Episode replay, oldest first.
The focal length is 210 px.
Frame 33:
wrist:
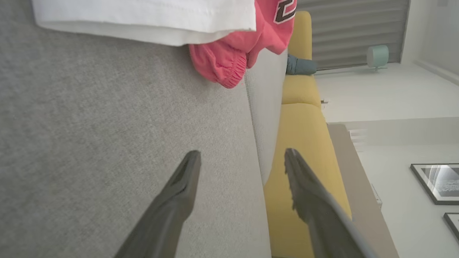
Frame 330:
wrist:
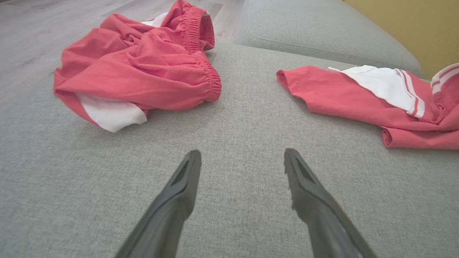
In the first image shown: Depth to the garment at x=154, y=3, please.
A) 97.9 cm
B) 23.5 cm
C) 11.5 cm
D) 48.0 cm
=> C
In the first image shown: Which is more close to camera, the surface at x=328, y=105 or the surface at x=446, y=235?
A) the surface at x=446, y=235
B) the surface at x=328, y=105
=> A
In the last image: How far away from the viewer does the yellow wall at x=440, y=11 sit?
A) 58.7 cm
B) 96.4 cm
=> A
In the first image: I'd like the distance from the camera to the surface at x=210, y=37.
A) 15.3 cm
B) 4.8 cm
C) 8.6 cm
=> A
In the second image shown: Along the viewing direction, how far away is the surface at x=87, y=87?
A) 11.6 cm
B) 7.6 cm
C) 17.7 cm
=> C
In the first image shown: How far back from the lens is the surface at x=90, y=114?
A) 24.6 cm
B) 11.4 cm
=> B
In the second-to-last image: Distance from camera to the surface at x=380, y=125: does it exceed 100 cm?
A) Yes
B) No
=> A
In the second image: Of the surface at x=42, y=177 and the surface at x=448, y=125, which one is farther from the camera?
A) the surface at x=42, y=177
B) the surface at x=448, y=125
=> B
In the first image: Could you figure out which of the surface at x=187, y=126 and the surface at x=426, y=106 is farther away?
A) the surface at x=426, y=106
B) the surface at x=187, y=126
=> A
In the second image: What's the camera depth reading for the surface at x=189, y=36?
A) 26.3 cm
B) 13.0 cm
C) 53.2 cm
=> A
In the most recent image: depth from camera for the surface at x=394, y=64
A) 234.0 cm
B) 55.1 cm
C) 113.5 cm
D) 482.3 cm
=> B
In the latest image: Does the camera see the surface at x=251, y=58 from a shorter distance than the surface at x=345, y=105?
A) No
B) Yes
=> A
